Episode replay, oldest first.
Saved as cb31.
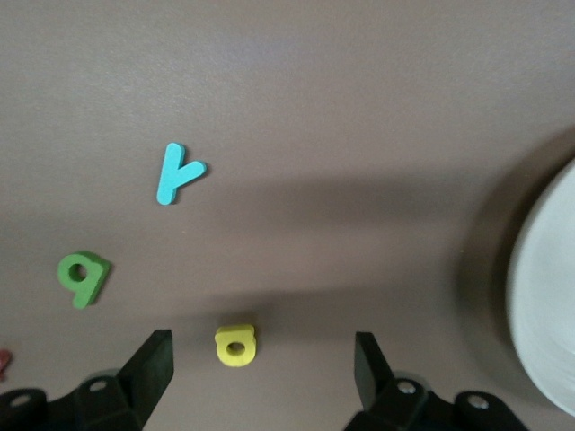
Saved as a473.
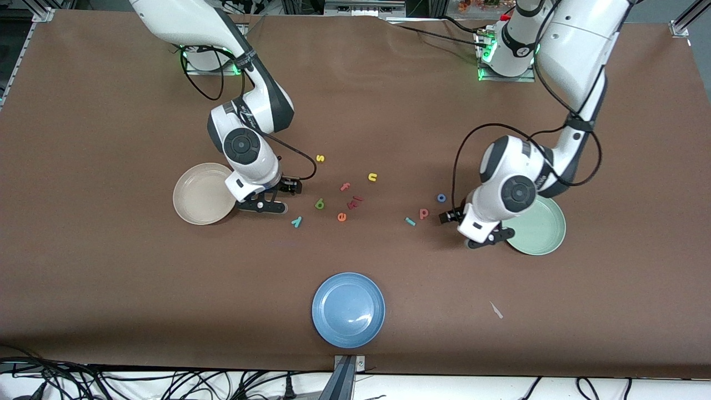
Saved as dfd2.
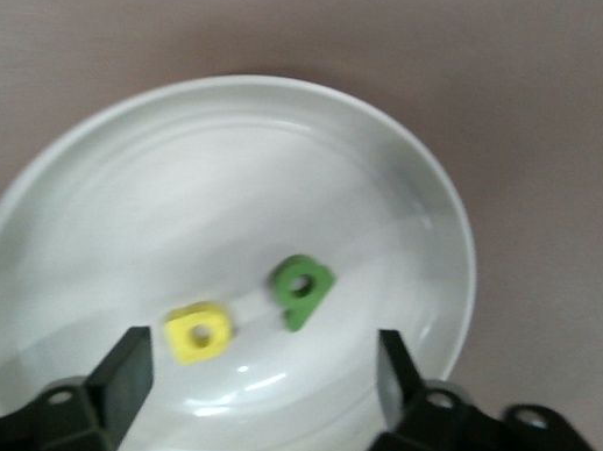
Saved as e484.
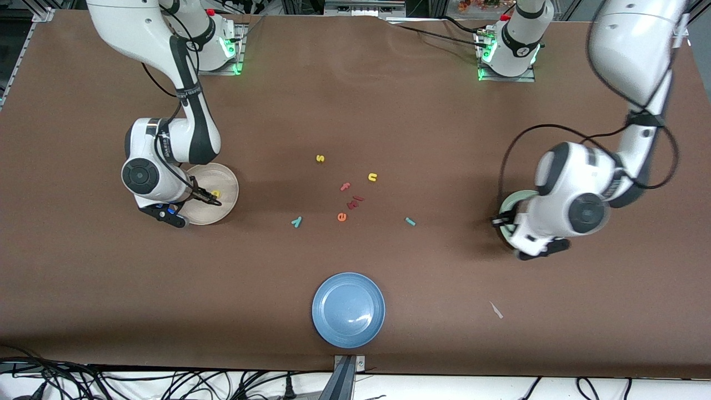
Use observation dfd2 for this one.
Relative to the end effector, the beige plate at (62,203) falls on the left.
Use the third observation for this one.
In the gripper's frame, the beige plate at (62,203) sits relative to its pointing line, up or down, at 5 cm up.
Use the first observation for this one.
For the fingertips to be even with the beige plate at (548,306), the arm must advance 5 cm.
